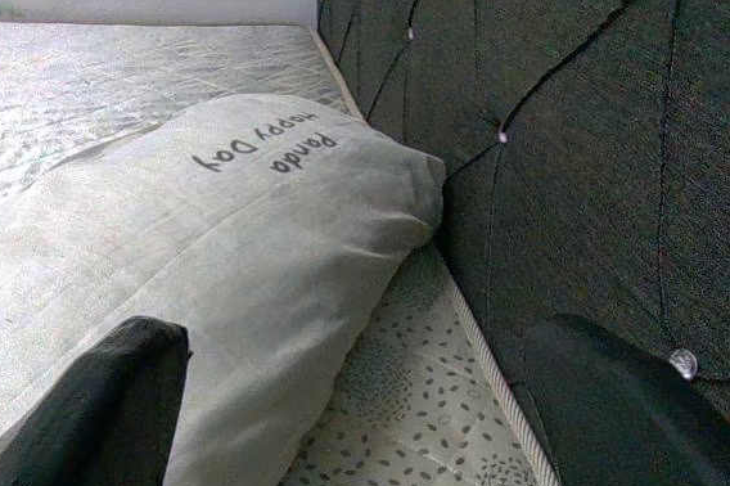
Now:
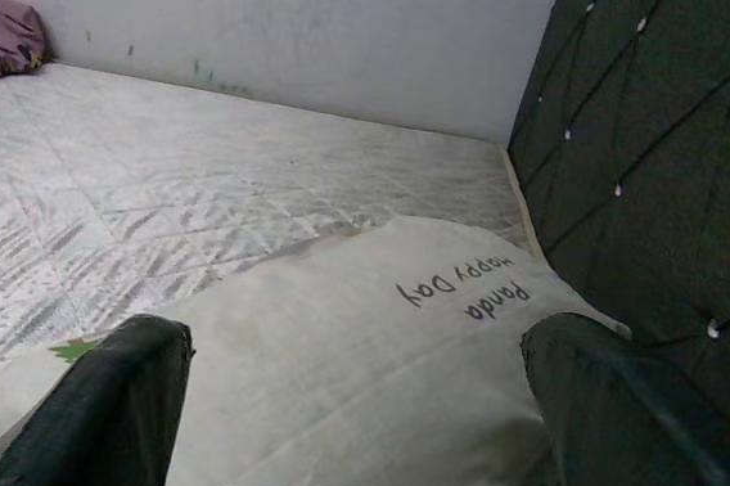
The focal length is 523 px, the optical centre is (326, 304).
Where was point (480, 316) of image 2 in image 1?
[286, 169]
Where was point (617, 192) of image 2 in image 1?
[410, 34]
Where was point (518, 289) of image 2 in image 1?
[324, 138]
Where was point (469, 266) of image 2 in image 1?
[271, 126]
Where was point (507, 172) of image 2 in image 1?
[320, 52]
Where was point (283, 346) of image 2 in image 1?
[70, 240]
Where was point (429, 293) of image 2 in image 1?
[229, 157]
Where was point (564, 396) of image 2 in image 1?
on the gripper
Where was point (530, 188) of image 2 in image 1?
[342, 61]
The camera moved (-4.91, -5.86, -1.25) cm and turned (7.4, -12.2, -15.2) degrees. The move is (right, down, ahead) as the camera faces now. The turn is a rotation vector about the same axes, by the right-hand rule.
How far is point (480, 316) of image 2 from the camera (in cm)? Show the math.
Same point in image 1: (286, 169)
Lens distortion: small
Corrected for the turn = (286, 169) rotated by (-7.4, 12.2, 15.2) degrees = (424, 246)
Disparity in y = 246 - 316 = -70 px
Pixels from centre = 246 - 304 = -58 px
Depth = (focal length · move down - pixels from centre · move ahead) / disparity = (523 · (-5.86) - (-58) · (-1.25)) / (-70) = (-3064.78 - 72.5) / (-70) = -3137.28 / (-70) = 44.8 cm
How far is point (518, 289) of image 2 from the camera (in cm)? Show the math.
Same point in image 1: (324, 138)
Lens distortion: small
Corrected for the turn = (324, 138) rotated by (-7.4, 12.2, 15.2) degrees = (469, 225)
Disparity in y = 225 - 289 = -64 px
Pixels from centre = 225 - 304 = -79 px
Depth = (focal length · move down - pixels from centre · move ahead) / disparity = (523 · (-5.86) - (-79) · (-1.25)) / (-64) = (-3064.78 - 98.75) / (-64) = -3163.53 / (-64) = 49.4 cm
